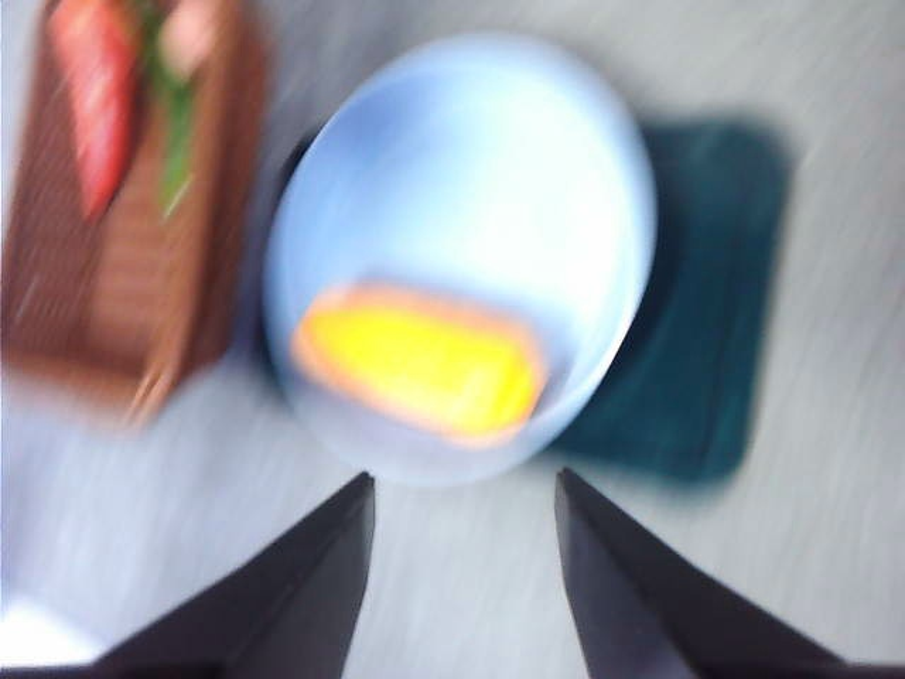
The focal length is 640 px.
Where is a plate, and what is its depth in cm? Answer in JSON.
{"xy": [481, 170], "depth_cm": 31.5}
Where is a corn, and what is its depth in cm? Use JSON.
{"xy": [420, 361], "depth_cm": 27.4}
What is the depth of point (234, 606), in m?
0.07
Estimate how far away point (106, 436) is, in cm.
45.4
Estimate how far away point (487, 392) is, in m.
0.26
